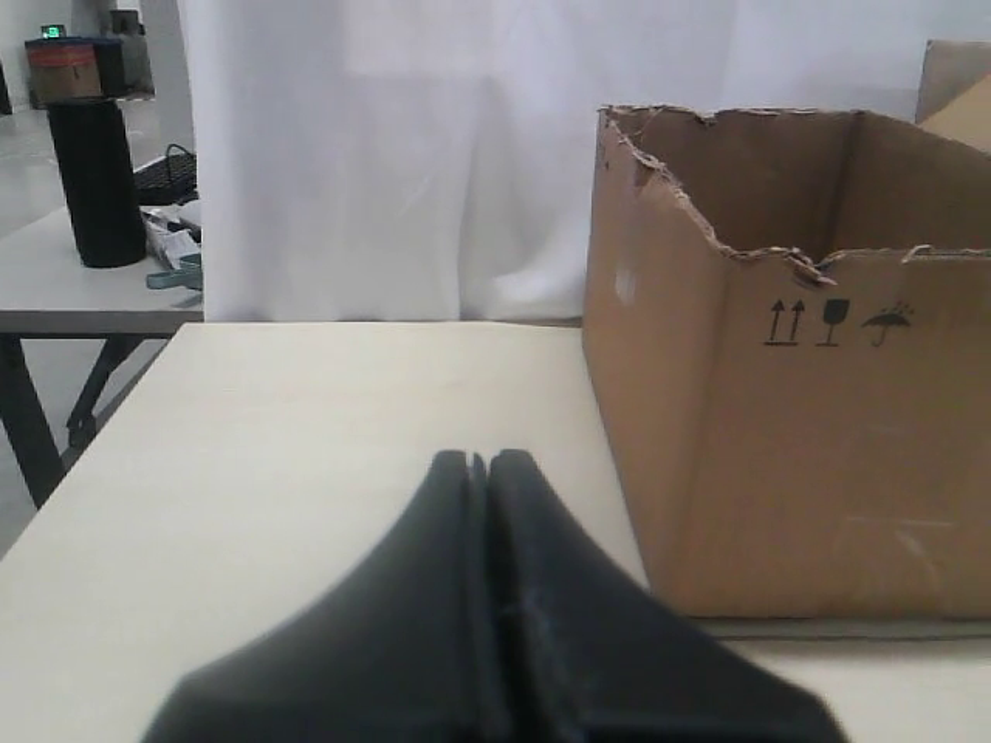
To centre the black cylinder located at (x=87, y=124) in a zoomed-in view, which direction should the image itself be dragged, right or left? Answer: Right
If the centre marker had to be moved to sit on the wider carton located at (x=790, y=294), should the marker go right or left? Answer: Right
